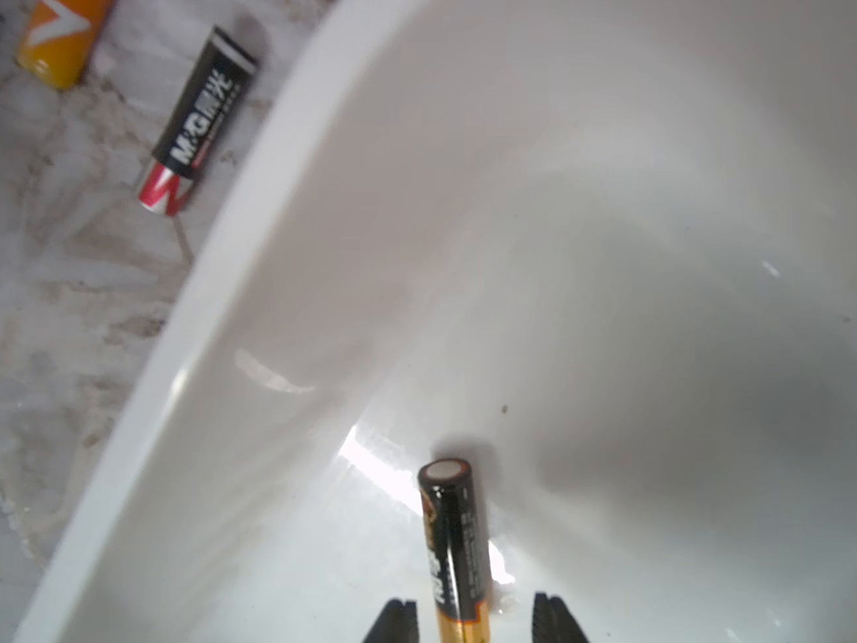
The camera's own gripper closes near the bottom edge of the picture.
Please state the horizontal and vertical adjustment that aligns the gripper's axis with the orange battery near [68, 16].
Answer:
93mm left, 110mm up
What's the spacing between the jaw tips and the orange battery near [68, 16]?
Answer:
~155mm
